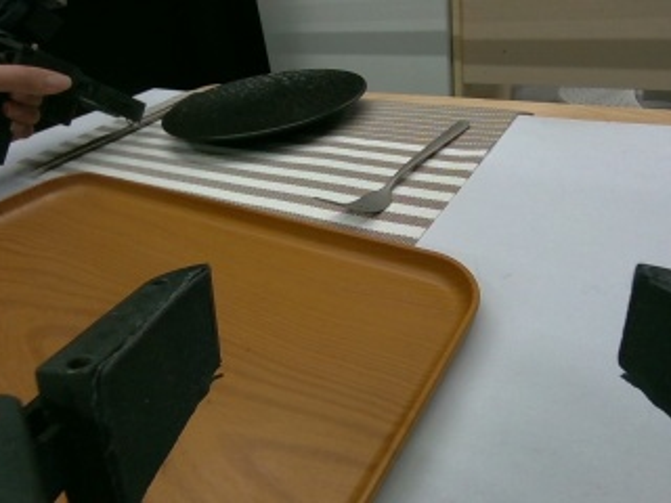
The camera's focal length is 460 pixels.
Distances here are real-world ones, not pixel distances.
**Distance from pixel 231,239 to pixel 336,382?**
roughly 137 mm

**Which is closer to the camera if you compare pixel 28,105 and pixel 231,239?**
pixel 231,239

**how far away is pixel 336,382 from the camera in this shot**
roughly 187 mm

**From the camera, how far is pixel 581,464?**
roughly 143 mm

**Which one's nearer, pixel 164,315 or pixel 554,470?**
pixel 164,315

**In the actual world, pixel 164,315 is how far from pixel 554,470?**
roughly 135 mm

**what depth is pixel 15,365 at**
roughly 228 mm

